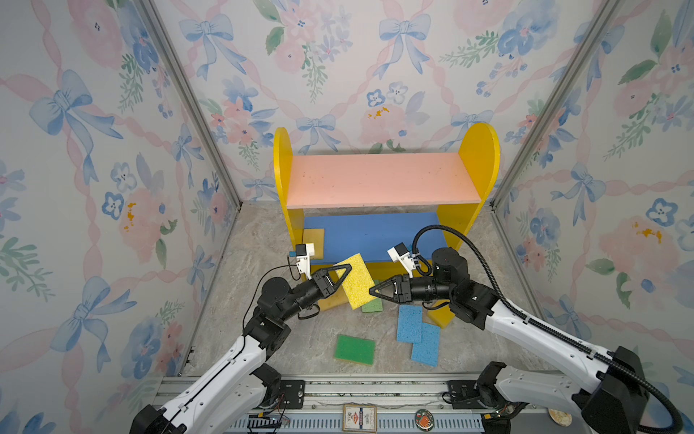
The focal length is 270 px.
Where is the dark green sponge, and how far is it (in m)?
(357, 349), 0.821 m
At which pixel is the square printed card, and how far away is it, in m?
(357, 418), 0.704 m
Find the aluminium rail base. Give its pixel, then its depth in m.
(405, 403), 0.745 m
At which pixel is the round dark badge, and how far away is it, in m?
(424, 420), 0.712 m
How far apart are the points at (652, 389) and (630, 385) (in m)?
0.025
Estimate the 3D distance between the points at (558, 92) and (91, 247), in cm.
131.6
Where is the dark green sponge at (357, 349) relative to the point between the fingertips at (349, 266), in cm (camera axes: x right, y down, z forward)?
2.3, 27.1, 13.0
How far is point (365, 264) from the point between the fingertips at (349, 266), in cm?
4.1
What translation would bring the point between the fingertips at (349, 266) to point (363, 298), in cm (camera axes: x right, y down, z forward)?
3.6, 7.5, -3.0
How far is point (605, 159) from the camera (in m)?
0.733
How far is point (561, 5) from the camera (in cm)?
72.4
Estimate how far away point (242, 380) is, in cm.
52.3
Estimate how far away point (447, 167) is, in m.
0.757
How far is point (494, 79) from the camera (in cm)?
86.5
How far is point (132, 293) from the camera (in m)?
0.652
